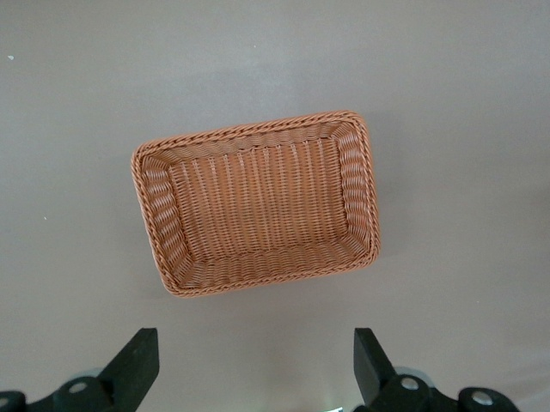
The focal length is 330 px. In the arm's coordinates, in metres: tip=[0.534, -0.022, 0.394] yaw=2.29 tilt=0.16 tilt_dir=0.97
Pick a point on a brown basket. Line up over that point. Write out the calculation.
Brown basket: pixel (260, 203)
Spot straight below the gripper: (261, 189)
Offset right in the image ≈ -0.001 m
Offset up in the image ≈ -0.024 m
Image right, in the arm's axes = (cos(yaw), sin(yaw)) = (cos(2.29), sin(2.29)) = (-0.659, 0.752)
Image up, in the arm's axes = (-sin(yaw), cos(yaw)) = (-0.752, -0.659)
Move = offset right * image right + offset up * image up = -0.001 * (-0.659, 0.752) + (-0.024) * (-0.752, -0.659) = (0.019, 0.015) m
Goal = tip + move = (0.534, -0.022) + (0.019, 0.015) = (0.553, -0.007) m
Length of the move = sqrt(0.019^2 + 0.015^2) = 0.024 m
Lined up already (within 0.02 m)? 0.024 >= 0.02, so no
